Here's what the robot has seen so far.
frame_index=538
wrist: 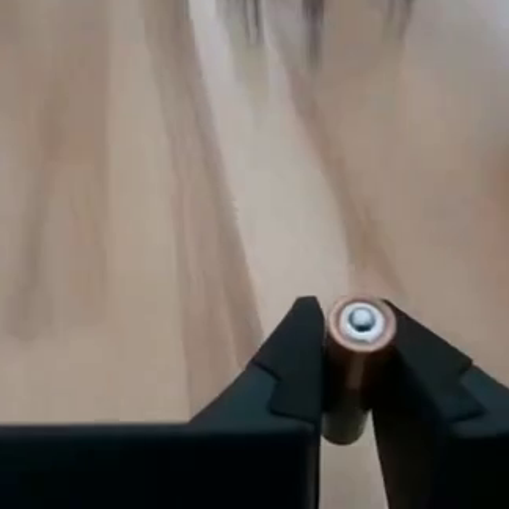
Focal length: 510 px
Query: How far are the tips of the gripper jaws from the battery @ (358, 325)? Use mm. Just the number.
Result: 24
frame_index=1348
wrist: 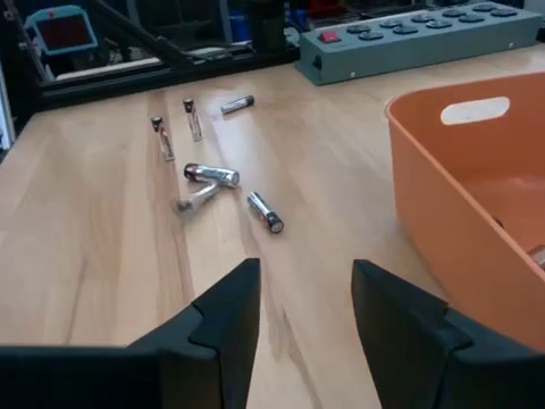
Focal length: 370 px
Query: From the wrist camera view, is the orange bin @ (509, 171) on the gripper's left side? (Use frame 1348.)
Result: no
